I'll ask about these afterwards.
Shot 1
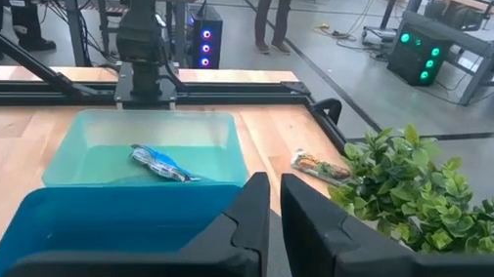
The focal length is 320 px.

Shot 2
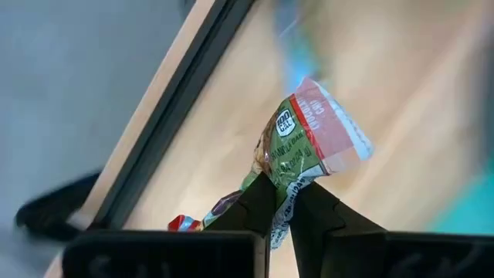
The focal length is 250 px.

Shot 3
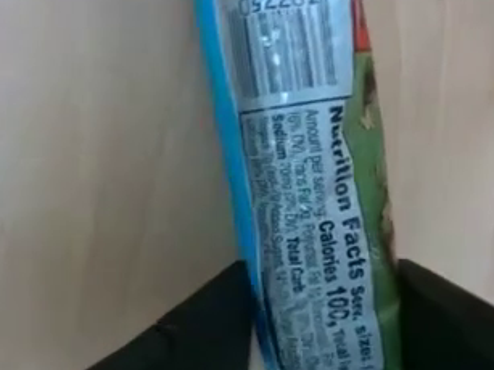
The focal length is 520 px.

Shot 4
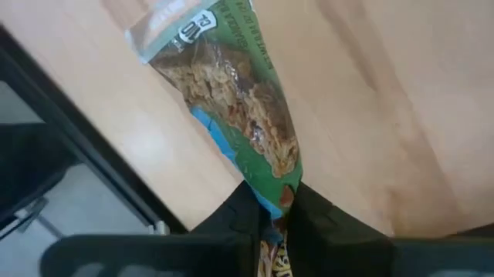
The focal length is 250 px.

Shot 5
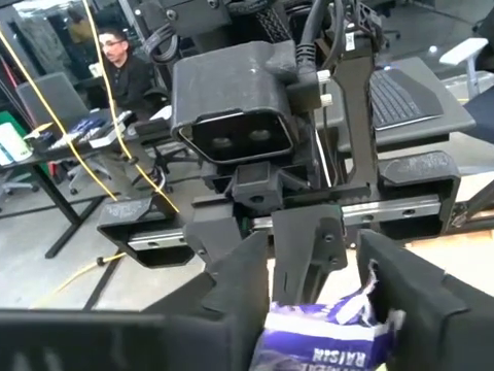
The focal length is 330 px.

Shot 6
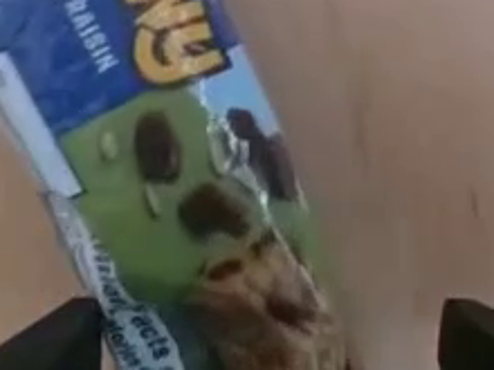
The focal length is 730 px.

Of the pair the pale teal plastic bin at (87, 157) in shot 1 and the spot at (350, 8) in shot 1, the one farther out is the spot at (350, 8) in shot 1.
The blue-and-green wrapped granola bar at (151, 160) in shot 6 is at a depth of 3.4 in.
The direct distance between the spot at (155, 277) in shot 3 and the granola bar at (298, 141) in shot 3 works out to 1.4 in.
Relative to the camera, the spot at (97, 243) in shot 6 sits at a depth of 3.5 in.
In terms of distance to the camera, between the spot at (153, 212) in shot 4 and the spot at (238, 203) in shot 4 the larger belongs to the spot at (153, 212) in shot 4.
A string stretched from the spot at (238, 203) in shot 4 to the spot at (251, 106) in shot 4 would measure 1.1 in.
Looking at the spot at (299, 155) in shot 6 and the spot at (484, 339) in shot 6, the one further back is the spot at (299, 155) in shot 6.
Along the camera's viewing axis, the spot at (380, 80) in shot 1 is 129.9 in out.
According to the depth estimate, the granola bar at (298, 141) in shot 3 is 2.9 in from the camera.
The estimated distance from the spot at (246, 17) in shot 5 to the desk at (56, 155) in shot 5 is 93.7 in.
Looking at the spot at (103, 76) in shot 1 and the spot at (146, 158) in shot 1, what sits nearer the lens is the spot at (146, 158) in shot 1.
